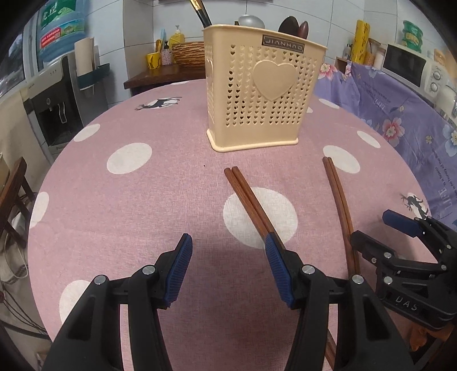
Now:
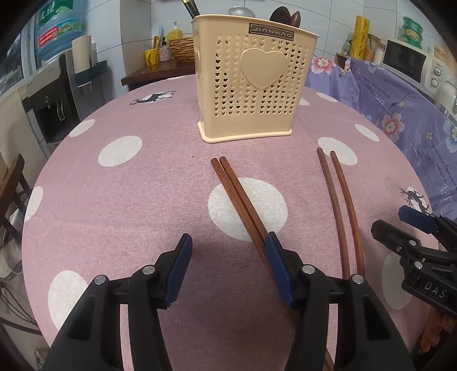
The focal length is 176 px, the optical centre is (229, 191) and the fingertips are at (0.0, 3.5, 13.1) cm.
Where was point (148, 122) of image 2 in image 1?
[157, 129]
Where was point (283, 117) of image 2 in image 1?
[291, 127]
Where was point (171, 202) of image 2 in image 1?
[186, 212]
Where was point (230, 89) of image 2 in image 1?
[242, 99]
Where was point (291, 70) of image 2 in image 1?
[300, 82]
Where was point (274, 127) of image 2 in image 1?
[282, 136]
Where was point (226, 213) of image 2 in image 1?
[241, 222]
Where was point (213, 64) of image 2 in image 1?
[227, 75]
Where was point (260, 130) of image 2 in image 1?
[269, 140]
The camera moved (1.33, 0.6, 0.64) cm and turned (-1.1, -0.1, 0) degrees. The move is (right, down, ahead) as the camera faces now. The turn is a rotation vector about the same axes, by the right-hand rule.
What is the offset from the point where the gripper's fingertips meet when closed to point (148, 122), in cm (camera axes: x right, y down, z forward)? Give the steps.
Same point in image 1: (157, 129)
Lens distortion: too large to triangulate
Estimated depth ≈ 25.1 cm
Right of the camera ≈ -13.2 cm
Down from the camera ≈ -11.4 cm
Offset = (right, down, depth) - fingertips = (-13.2, -11.4, 25.1) - (0.0, 3.5, 13.1) = (-13.2, -14.9, 12.0) cm
If I closed now, would that point be between the fingertips? no
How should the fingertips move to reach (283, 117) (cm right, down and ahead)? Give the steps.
Same point in image 1: (291, 127)
Lens distortion: too large to triangulate
Estimated depth ≈ 21.3 cm
Right of the camera ≈ 7.3 cm
Down from the camera ≈ -9.9 cm
Offset = (right, down, depth) - fingertips = (7.3, -9.9, 21.3) - (0.0, 3.5, 13.1) = (7.3, -13.4, 8.2) cm
If I closed now, would that point be between the fingertips? no
